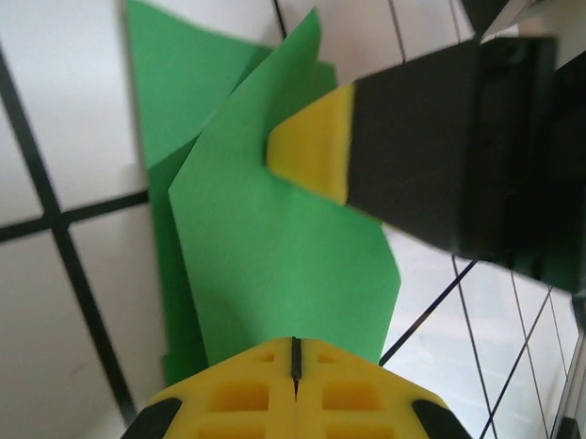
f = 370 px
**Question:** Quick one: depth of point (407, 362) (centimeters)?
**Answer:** 18.6 cm.

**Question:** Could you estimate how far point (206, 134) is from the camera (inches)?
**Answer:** 4.7 in.

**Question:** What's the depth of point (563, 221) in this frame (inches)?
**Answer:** 3.3 in.

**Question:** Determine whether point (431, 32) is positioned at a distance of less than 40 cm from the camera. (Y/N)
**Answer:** Y.

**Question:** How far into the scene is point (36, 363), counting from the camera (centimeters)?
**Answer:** 8.2 cm.

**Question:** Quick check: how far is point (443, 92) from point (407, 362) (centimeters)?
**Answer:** 13.7 cm.

